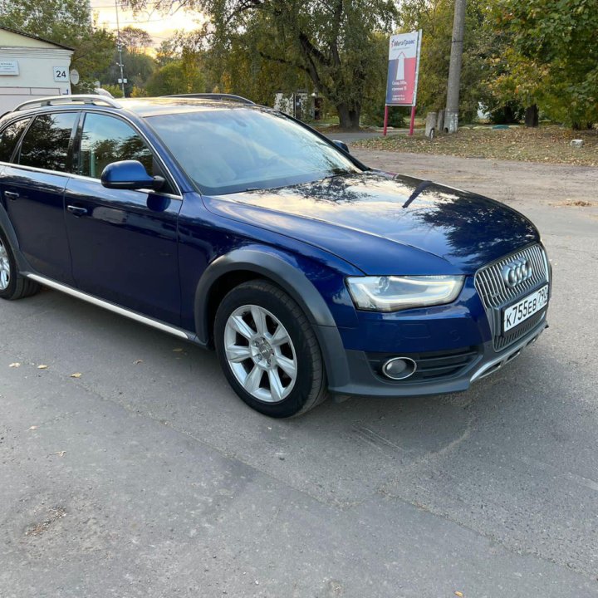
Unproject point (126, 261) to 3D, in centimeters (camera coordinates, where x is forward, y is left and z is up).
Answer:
(386, 111, 24)

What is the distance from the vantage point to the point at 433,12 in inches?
1416

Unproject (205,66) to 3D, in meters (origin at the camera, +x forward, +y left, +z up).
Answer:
(28.97, 4.50, 11.22)

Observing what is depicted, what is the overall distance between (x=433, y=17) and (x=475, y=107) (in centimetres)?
585

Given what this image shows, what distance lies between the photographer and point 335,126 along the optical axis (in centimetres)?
3288

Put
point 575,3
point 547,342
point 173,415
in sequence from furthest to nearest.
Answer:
point 575,3 → point 547,342 → point 173,415

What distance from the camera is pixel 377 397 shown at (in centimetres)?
291

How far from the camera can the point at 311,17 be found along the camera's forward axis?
27031 mm

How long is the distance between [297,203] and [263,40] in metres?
26.5

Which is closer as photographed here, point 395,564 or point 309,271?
point 395,564

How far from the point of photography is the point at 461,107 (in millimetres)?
36531

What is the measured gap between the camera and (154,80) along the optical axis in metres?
66.2

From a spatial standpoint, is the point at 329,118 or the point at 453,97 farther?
the point at 329,118

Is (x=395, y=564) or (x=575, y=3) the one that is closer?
(x=395, y=564)

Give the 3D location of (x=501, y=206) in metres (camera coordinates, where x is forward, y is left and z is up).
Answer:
(3.81, -1.28, 0.59)

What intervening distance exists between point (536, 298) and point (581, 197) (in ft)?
25.5

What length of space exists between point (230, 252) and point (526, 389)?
1.93 meters

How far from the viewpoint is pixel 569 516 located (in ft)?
8.34

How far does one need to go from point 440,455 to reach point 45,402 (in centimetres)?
229

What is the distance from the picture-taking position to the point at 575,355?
13.1 feet

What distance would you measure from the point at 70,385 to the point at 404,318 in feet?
7.25

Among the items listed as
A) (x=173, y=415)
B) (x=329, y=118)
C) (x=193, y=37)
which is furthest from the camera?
(x=329, y=118)

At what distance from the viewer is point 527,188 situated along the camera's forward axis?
1116cm
